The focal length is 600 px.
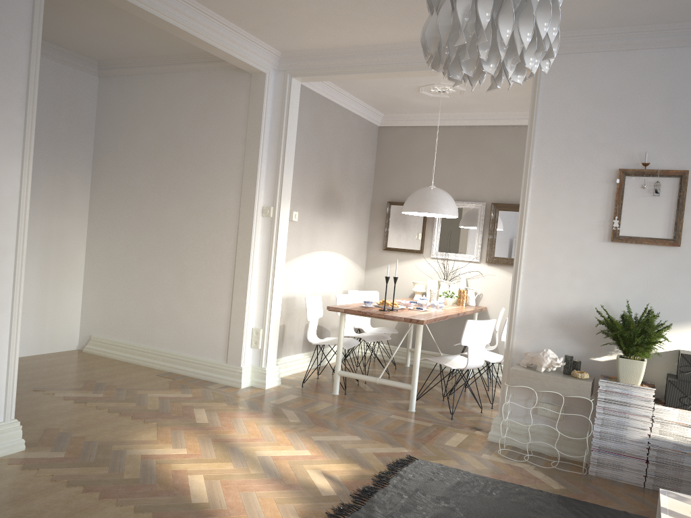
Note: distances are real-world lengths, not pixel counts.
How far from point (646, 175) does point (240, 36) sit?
300cm

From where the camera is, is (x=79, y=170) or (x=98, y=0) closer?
(x=98, y=0)

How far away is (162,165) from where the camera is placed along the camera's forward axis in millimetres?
5423

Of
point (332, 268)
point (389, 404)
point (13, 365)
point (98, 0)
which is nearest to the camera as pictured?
point (13, 365)

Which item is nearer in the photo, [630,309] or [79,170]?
[630,309]

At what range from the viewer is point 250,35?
452 cm

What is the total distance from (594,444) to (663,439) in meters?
0.38

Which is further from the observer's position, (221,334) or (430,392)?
(430,392)

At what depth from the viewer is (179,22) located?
3982 millimetres

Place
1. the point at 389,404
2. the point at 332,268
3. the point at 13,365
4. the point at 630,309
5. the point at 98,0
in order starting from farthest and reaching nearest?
the point at 332,268 > the point at 389,404 > the point at 98,0 > the point at 630,309 > the point at 13,365

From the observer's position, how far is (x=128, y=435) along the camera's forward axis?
362 cm

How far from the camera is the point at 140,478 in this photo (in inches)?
119

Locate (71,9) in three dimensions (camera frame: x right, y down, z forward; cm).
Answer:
(-198, -188, 433)

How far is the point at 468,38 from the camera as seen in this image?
4.85ft

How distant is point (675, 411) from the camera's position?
346 cm

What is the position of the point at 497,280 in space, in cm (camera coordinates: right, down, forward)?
(160, 12, 630)

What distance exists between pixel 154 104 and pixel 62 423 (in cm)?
303

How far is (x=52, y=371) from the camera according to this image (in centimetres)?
497

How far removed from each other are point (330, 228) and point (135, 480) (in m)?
3.59

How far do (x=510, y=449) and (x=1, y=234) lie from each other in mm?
3327

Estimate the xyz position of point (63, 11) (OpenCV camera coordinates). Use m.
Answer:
(-2.08, -1.89, 4.41)

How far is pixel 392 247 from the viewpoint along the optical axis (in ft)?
22.4

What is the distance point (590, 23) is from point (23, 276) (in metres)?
3.65
